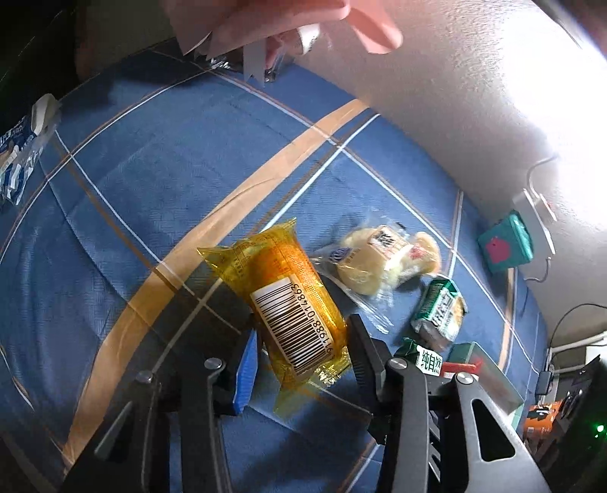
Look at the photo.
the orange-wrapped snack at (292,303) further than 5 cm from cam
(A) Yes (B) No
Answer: A
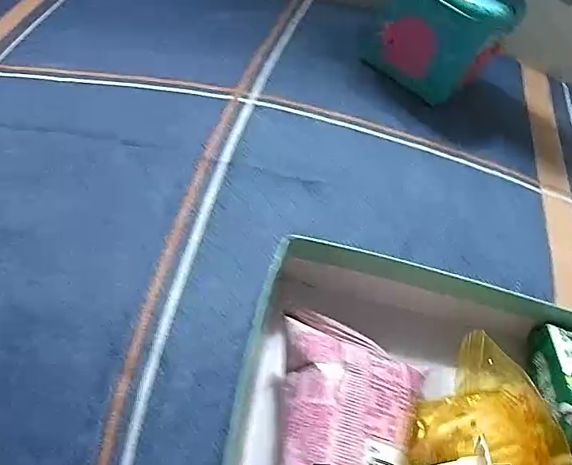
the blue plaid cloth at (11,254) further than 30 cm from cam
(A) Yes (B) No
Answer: B
